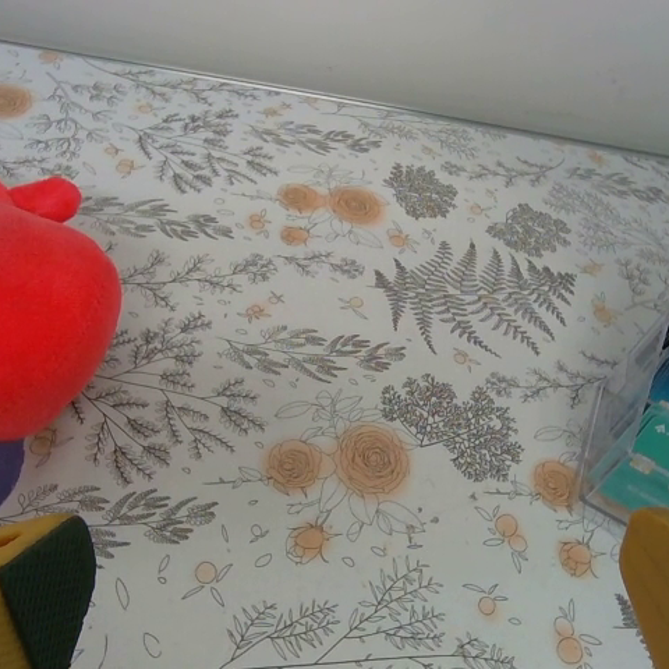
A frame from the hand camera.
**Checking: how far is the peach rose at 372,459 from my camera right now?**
291 mm

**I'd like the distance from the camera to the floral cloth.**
286 mm

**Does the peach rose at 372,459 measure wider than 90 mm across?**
no

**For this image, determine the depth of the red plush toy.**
197 mm

